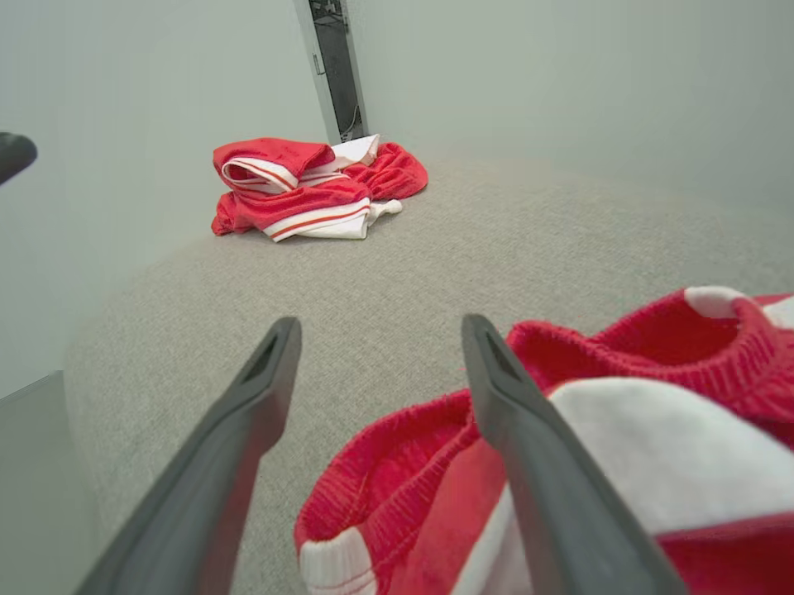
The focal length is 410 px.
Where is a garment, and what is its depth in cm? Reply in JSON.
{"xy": [313, 188], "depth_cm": 37.1}
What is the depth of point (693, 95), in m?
0.518
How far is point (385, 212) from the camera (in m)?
0.372
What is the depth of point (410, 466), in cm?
16.0
